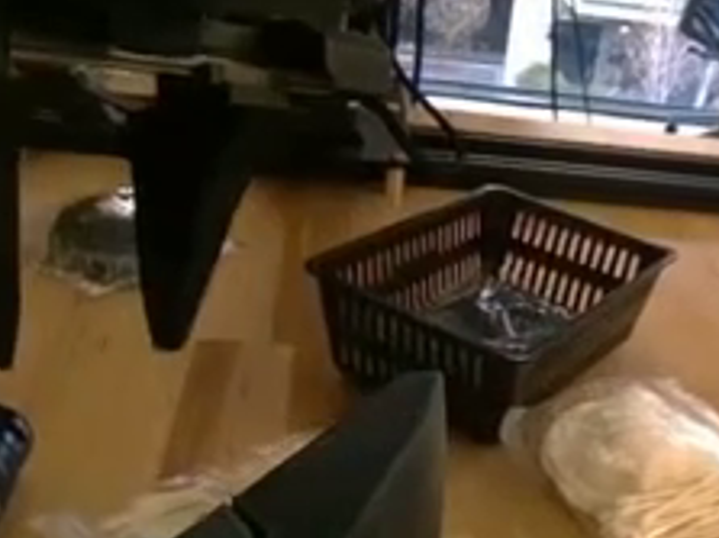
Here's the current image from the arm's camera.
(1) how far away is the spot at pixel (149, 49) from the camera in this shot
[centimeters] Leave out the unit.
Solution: 28.1
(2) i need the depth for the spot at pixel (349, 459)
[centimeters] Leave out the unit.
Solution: 8.4
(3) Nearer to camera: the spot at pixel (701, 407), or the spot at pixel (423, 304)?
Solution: spot at pixel (701, 407)
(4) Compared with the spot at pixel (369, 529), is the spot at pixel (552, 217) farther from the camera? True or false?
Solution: true
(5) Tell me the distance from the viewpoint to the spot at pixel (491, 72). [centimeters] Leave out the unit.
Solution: 344.9
